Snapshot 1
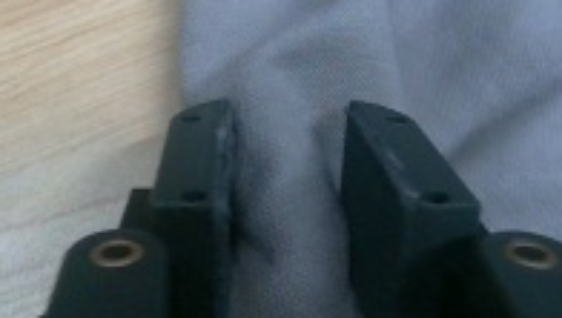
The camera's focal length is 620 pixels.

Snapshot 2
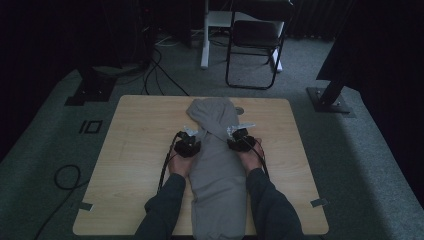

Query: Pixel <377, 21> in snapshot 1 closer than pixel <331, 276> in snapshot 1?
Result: No
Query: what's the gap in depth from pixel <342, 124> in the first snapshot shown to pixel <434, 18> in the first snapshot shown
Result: ~2.7 centimetres
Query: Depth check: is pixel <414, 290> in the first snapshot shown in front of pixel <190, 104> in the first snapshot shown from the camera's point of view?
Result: Yes
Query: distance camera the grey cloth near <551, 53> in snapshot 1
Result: ~13.2 centimetres
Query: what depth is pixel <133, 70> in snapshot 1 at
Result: ~12.6 centimetres
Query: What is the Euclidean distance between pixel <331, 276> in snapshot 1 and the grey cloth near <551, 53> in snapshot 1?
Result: ~7.2 centimetres
